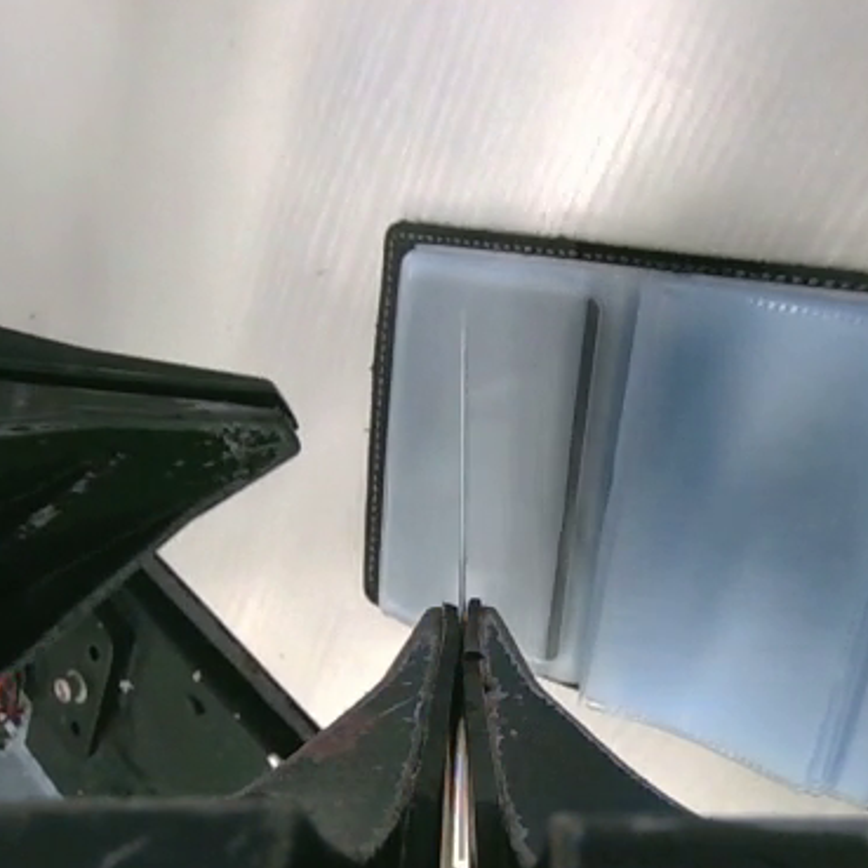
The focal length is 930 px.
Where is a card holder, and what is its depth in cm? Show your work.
Pixel: (756, 481)
Edge pixels: (730, 753), (783, 269)
Size in the image = √((783 − 730)² + (753 − 269)²) = 487 px
True size ≈ 9.9 cm
Distance from the camera = focal length × true size / size in the image = 930 × 9.9 / 487 = 18.9 cm
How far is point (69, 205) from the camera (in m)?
0.326
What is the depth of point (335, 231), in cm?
25.0
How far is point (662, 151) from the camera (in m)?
0.192
